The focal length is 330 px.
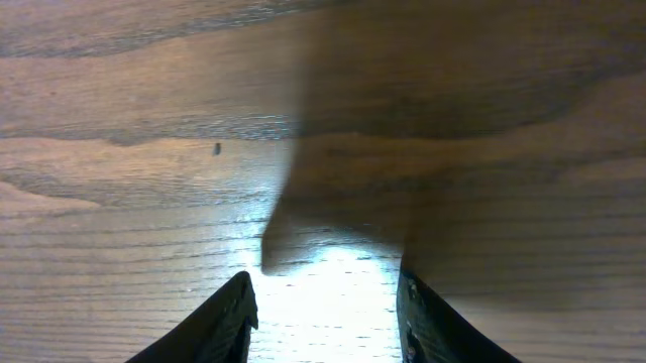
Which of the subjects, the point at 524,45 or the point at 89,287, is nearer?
the point at 524,45

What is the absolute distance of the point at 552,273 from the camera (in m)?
0.088

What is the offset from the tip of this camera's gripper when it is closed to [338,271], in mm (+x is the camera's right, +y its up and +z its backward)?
(6, 7, -5)

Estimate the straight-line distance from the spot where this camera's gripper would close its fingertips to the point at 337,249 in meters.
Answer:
0.015

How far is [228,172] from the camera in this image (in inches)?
3.80

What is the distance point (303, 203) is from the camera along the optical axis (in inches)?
3.75

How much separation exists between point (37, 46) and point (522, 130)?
0.136 metres

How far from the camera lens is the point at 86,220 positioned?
112mm

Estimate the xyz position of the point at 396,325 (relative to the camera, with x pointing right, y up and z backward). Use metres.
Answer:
(0.024, -0.045, -0.102)

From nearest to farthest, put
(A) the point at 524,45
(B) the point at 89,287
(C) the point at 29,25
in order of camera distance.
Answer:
1. (A) the point at 524,45
2. (C) the point at 29,25
3. (B) the point at 89,287

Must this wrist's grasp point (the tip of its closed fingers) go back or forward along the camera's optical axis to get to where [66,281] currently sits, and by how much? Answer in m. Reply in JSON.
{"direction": "forward", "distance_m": 0.029}

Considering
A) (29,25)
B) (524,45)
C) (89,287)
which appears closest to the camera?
(524,45)

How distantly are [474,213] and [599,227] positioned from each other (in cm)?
3.0

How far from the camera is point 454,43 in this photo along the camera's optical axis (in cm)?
7.6

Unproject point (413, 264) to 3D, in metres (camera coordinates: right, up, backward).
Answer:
(0.027, -0.025, -0.095)

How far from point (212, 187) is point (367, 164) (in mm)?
47

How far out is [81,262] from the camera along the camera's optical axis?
119 mm

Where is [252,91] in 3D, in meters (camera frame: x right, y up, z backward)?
(-0.018, 0.024, -0.088)

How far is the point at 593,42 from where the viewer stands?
71 millimetres

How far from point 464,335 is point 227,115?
77 millimetres

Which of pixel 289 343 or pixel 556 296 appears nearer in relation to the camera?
pixel 556 296

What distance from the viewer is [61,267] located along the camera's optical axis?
0.399 ft

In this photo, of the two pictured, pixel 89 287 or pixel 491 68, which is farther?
pixel 89 287

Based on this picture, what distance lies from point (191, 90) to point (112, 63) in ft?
0.082

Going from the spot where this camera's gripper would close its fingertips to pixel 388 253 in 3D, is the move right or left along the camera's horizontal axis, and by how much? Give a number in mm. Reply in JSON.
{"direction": "right", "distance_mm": 20}

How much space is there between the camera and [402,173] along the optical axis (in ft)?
0.286

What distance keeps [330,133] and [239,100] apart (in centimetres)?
2.6
